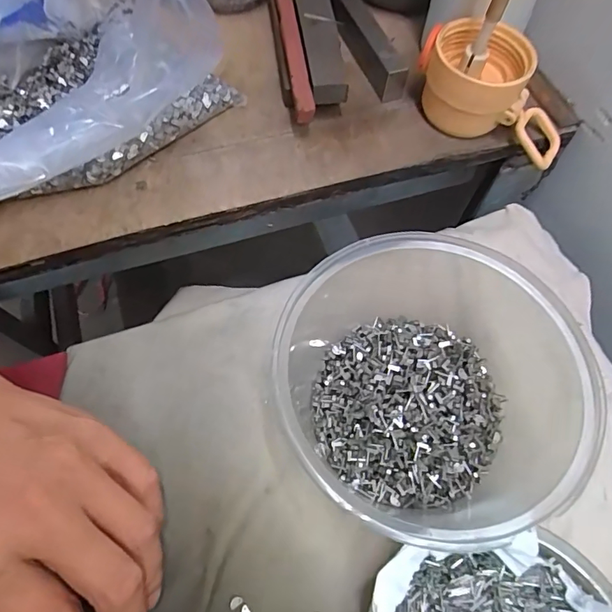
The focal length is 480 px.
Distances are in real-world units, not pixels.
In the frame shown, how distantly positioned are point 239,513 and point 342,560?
0.056 meters

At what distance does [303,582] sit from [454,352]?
0.142 m

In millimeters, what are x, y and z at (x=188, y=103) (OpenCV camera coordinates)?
(-77, -133, 314)

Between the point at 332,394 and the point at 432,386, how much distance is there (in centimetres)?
5.5

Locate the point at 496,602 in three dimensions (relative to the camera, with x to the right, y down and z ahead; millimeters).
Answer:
(88, 137, 221)

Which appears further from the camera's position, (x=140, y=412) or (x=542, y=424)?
(x=140, y=412)

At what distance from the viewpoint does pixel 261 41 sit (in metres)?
0.377

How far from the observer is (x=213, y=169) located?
0.315 meters

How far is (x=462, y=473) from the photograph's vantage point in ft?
0.792

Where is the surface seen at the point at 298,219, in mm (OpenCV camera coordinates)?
(-6, -65, 360)

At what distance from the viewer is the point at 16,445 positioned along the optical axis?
18.0 cm

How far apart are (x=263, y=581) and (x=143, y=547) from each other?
70 millimetres

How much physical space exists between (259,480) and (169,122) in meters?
0.227

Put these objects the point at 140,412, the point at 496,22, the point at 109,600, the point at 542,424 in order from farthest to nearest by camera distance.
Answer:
1. the point at 496,22
2. the point at 140,412
3. the point at 542,424
4. the point at 109,600

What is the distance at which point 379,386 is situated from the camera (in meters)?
0.256

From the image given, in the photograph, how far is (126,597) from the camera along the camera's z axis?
0.562ft

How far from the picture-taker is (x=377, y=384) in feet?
0.842

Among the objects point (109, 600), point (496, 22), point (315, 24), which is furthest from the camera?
point (315, 24)

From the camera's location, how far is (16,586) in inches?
6.33

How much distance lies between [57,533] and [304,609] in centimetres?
12.1

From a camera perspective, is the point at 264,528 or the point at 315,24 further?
the point at 315,24

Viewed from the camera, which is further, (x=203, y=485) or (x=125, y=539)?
(x=203, y=485)

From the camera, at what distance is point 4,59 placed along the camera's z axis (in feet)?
1.008
